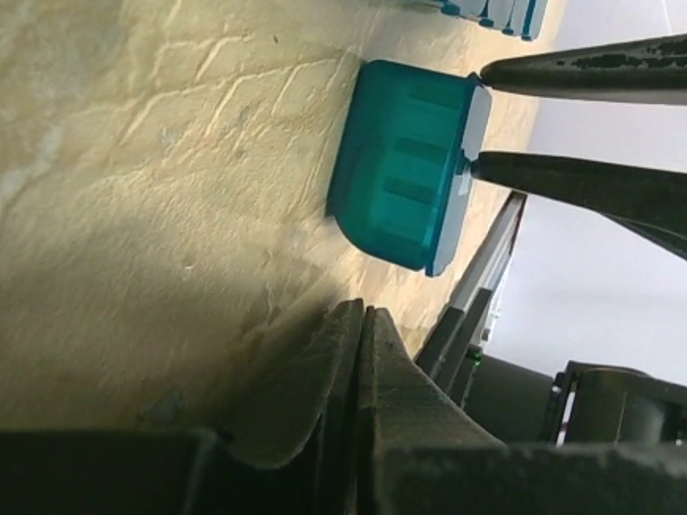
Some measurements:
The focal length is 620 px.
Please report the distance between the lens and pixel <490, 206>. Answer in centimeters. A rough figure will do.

It's about 41 cm away.

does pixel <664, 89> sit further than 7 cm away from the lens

yep

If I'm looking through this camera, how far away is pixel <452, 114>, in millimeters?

Roughly 112 mm.

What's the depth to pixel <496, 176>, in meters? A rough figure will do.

0.12 m from the camera.

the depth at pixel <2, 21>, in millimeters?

About 48 mm.

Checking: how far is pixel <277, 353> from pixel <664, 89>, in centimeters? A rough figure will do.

That's roughly 9 cm.

